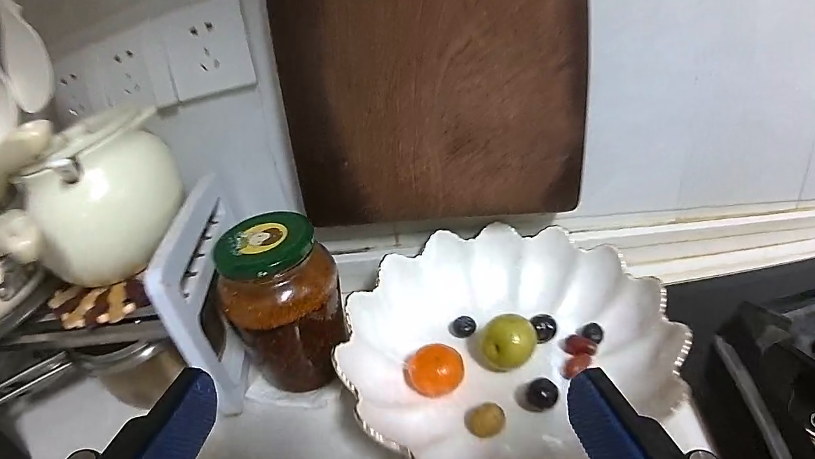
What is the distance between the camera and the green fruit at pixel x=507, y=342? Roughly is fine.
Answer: 34 cm.
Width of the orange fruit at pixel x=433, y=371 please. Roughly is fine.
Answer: 5 cm.
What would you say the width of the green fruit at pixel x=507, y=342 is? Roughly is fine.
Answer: 5 cm.
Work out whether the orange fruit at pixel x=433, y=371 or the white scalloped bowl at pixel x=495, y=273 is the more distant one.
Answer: The white scalloped bowl.
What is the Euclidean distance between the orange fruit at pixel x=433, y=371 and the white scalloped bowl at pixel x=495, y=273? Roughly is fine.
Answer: 15 cm.
